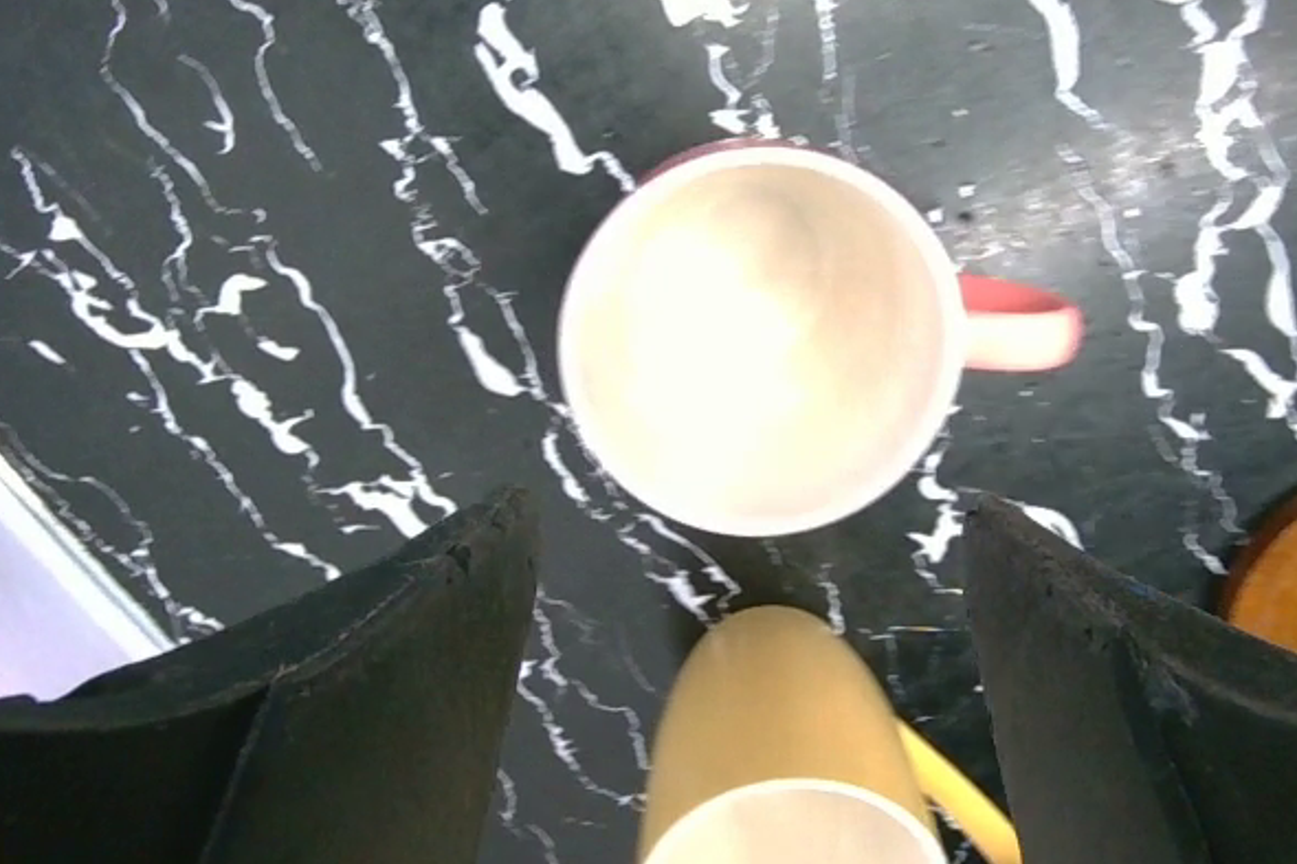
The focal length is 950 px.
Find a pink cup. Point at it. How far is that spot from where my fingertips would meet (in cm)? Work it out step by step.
Where the fingertips would meet: pixel (745, 503), depth ≈ 14.9 cm
Pink cup: pixel (711, 390), depth ≈ 22.9 cm
Forward = object depth − fingertip depth = 22.9 − 14.9 = 8.0 cm
Right of the fingertips ≈ -1.0 cm
Down from the fingertips ≈ -1.8 cm
Total distance = √(forward² + right² + down²) = √(8.0² + (-1.0)² + (-1.8)²) = 8.3 cm
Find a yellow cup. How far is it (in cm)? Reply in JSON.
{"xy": [794, 781], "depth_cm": 22.9}
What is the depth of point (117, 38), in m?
0.262
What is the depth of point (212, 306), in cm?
28.7
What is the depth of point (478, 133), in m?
0.276
